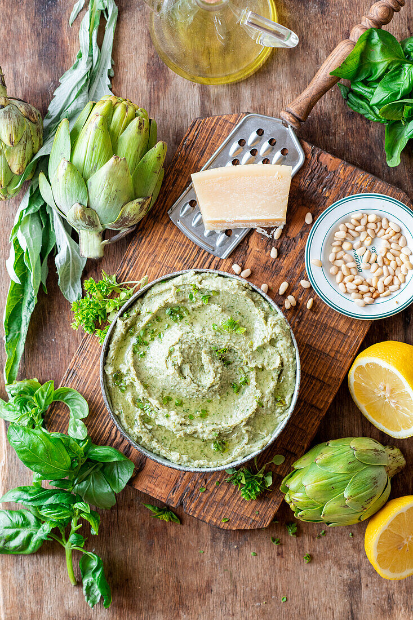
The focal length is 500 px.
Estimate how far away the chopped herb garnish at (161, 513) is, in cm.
238.3
